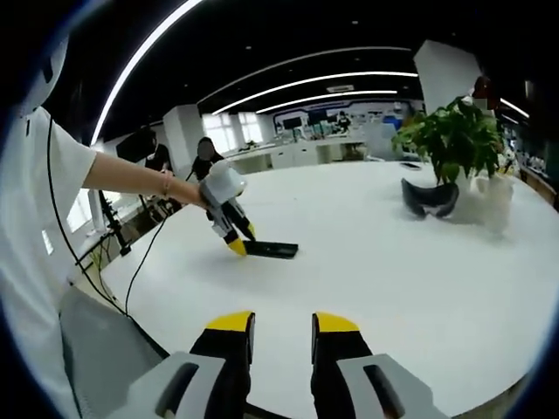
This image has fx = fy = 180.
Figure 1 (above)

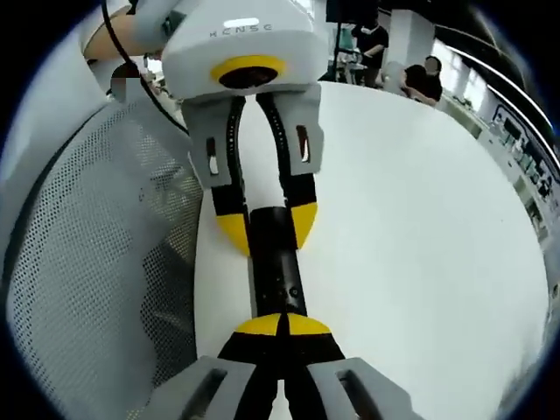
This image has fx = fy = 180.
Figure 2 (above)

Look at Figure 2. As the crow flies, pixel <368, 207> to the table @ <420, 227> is 3 inches.
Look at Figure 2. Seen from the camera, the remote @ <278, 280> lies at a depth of 6 inches.
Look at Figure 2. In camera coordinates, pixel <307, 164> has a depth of 5 inches.
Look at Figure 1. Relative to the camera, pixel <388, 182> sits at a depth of 25 inches.
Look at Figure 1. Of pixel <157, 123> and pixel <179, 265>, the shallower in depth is pixel <179, 265>.
